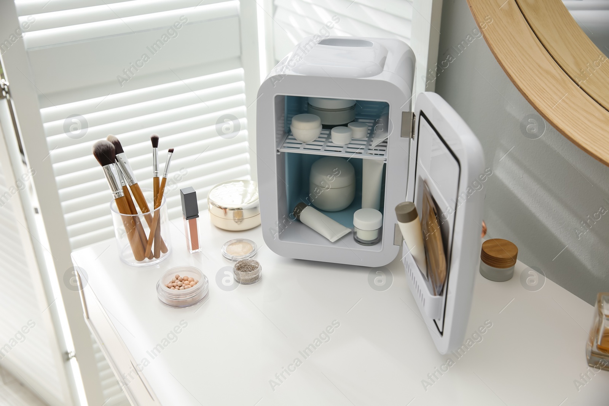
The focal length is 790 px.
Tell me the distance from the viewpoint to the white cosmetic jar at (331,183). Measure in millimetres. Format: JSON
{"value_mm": 1065}
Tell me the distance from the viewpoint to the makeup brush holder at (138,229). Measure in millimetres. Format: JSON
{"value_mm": 1033}
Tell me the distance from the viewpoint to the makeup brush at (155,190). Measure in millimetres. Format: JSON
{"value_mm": 1049}
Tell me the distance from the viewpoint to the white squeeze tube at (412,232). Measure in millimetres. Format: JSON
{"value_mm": 864}
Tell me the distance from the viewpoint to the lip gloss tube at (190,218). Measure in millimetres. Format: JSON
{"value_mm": 1051}
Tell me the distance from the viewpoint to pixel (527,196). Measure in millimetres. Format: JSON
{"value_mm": 1077}
